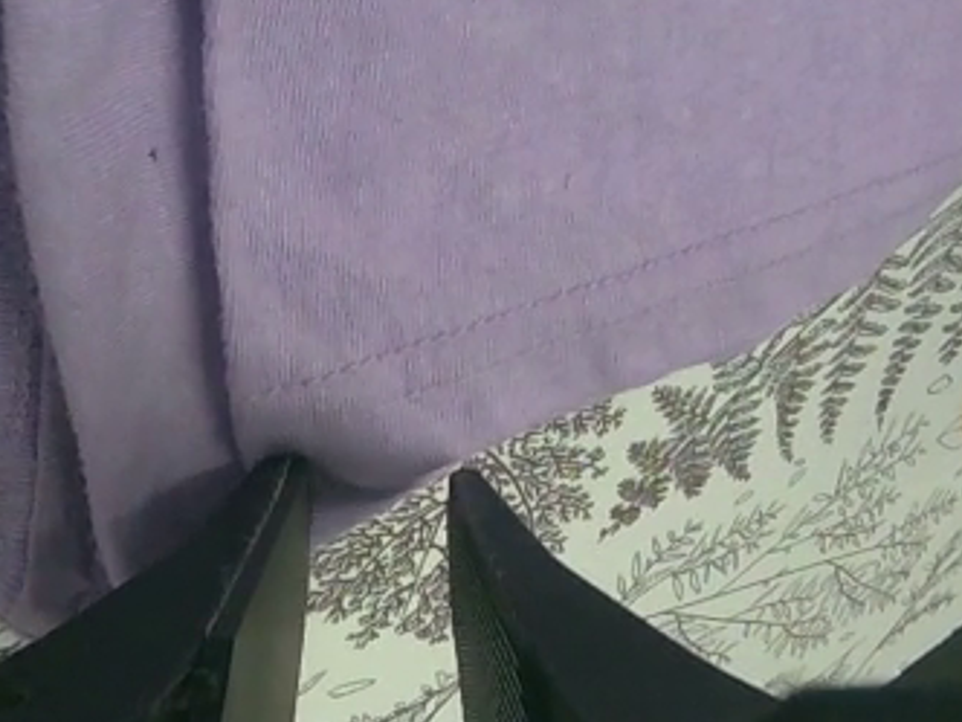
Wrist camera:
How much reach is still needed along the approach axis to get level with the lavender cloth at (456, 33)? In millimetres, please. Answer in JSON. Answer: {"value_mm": 23}
